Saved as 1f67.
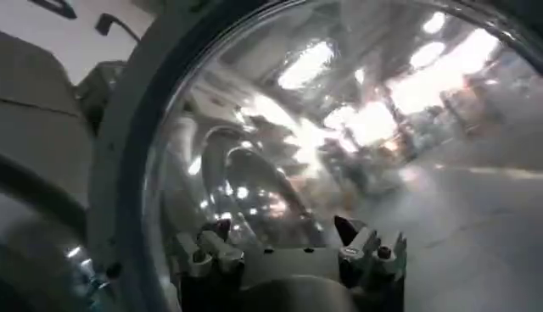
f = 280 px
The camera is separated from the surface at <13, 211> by 28 cm.
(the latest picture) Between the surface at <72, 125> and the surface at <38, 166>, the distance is 11 cm.
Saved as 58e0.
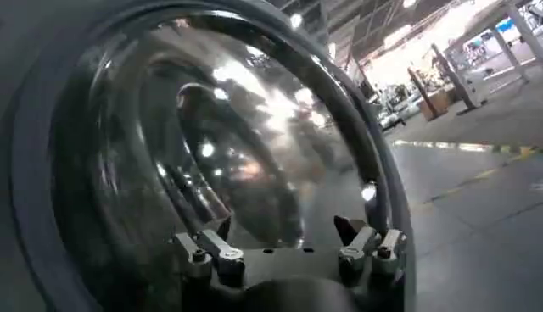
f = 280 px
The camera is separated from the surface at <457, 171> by 173 cm.
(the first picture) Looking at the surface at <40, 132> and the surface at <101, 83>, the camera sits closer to the surface at <40, 132>.
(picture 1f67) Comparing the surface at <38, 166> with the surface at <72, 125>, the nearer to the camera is the surface at <38, 166>.
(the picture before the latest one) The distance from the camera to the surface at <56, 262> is 29 cm.
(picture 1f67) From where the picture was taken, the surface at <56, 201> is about 31 cm away.
